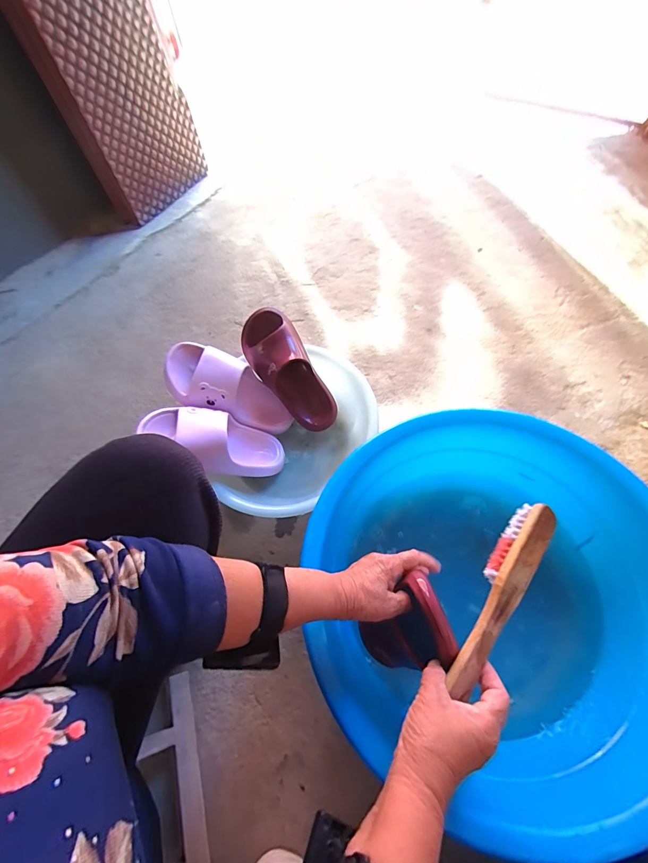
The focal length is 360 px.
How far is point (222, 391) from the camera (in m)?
0.596
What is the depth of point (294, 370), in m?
0.611
